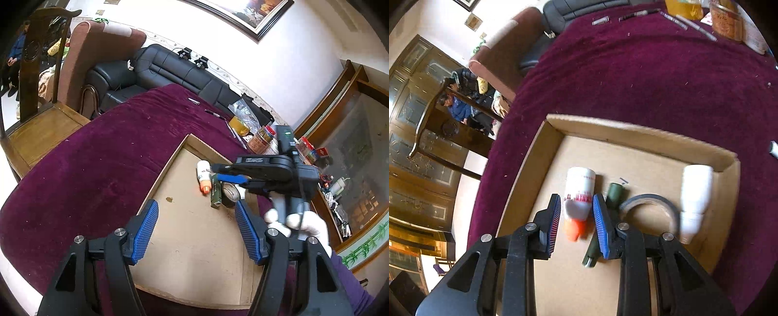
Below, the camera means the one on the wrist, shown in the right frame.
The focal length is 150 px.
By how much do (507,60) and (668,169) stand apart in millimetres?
1294

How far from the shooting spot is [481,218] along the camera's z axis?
0.747ft

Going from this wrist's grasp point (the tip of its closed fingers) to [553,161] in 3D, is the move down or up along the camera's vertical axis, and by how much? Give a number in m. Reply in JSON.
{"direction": "up", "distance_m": 0.034}

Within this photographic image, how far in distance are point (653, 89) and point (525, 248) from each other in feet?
0.658

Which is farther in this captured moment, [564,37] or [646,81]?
[564,37]

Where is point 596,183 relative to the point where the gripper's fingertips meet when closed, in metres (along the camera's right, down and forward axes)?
(0.020, -0.013, 0.021)

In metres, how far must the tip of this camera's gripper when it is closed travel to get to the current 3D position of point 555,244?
0.066

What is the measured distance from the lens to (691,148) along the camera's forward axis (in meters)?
0.092

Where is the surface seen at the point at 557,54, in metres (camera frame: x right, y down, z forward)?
(-0.043, -0.254, 0.293)

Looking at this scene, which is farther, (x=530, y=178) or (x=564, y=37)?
(x=564, y=37)

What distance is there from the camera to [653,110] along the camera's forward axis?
0.481 ft

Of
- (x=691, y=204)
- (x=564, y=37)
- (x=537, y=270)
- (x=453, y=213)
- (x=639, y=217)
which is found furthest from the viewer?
(x=453, y=213)

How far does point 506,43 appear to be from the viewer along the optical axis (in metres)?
0.838

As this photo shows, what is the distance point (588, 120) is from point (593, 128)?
1.1 centimetres

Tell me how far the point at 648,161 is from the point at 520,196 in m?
0.150

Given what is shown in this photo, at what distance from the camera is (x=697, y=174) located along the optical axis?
88mm

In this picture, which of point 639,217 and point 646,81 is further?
point 646,81

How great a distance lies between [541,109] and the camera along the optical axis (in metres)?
0.240

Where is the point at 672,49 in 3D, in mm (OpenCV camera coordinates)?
(157, -178, 153)

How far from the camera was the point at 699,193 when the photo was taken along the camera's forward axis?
84 mm

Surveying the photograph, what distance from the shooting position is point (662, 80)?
151mm

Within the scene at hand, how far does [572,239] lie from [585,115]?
0.482 ft

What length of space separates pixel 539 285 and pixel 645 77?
12.03 inches

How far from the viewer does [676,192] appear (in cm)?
10.9

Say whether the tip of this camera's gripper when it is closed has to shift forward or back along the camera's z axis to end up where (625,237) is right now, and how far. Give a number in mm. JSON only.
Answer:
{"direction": "back", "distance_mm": 63}

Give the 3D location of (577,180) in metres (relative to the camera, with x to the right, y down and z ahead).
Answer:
(0.002, 0.017, 0.122)

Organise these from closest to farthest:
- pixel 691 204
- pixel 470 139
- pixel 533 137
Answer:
pixel 691 204, pixel 533 137, pixel 470 139
